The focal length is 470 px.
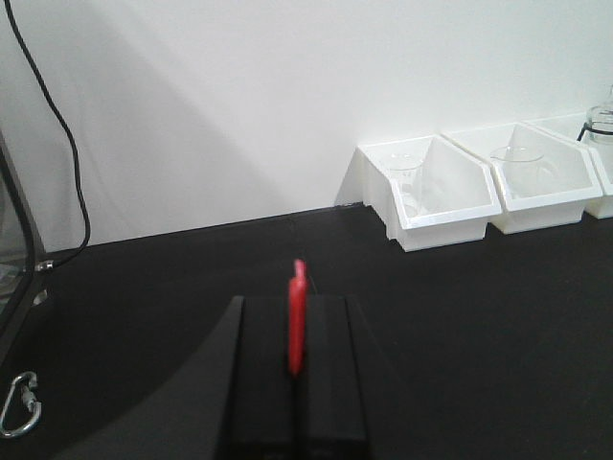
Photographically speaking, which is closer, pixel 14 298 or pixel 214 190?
pixel 14 298

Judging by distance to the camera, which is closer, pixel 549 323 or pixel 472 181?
pixel 549 323

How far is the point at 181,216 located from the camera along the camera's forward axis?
0.869m

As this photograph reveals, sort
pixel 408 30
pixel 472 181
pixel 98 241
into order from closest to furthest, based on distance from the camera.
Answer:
pixel 472 181
pixel 408 30
pixel 98 241

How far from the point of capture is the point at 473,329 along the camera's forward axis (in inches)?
22.08

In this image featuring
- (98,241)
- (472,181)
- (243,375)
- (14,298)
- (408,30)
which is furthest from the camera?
(98,241)

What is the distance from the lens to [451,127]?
88.7 cm

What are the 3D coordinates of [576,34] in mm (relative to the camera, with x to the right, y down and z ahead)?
(500, -310, 854)

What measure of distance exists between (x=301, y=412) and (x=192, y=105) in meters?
0.767

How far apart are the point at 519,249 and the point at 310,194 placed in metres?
0.368

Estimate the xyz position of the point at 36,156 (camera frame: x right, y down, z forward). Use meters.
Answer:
(-0.428, -0.085, 0.787)

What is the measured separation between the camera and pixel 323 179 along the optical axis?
888 mm

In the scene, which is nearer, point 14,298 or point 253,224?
point 14,298

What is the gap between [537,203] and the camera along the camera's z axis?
2.322 ft

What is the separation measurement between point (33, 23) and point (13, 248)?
0.335 meters

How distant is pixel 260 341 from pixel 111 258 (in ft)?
2.557

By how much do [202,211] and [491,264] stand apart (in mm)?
496

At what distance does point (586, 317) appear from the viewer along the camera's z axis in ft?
1.832

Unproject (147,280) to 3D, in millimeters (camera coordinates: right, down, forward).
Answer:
(-231, 111, 736)

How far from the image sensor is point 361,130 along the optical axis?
2.821ft

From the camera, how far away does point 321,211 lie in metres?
0.891

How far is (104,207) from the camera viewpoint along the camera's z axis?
840 mm

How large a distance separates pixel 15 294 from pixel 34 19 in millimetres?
403
